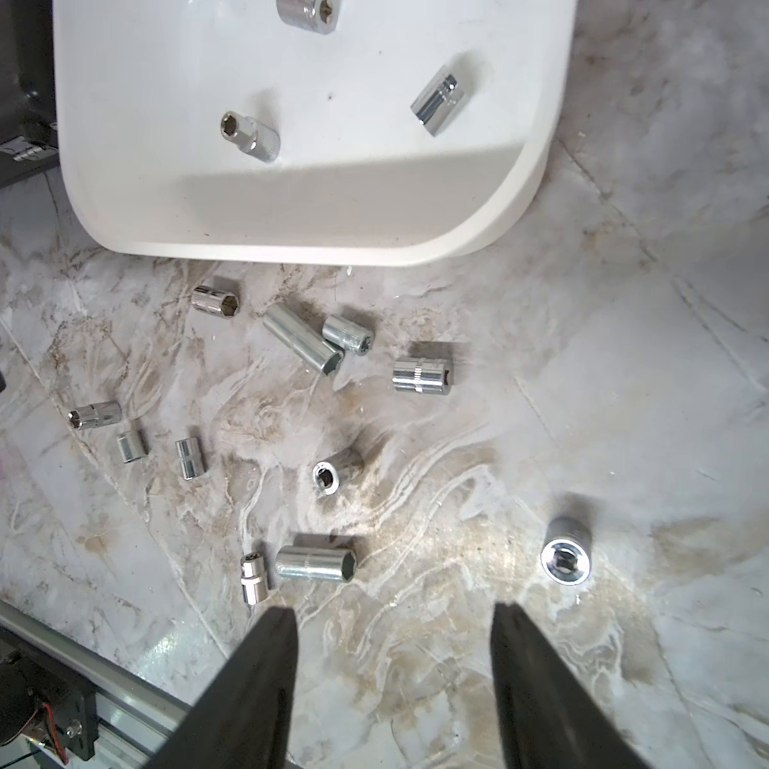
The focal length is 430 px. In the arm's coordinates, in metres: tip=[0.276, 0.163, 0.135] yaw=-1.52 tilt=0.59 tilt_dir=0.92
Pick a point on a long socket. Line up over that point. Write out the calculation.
Long socket: at (287, 327)
Where the gripper would land: (517, 475)
Gap right in the image ≈ -0.122 m
Gap up in the image ≈ 0.064 m
Image right, in the arm's axes = (cos(yaw), sin(yaw)) = (cos(-1.52), sin(-1.52)) = (0.051, -0.999)
Image up, in the arm's axes = (-sin(yaw), cos(yaw)) = (0.999, 0.051)
Move = gap right * image right + gap up * image up = -0.122 * (0.051, -0.999) + 0.064 * (0.999, 0.051) = (0.058, 0.125) m
New position = tip + move = (0.276, 0.163) + (0.058, 0.125) = (0.334, 0.288) m
Length of the move = sqrt(0.058^2 + 0.125^2) = 0.138 m
Already lined up (within 0.02 m)? 0.138 >= 0.02, so no
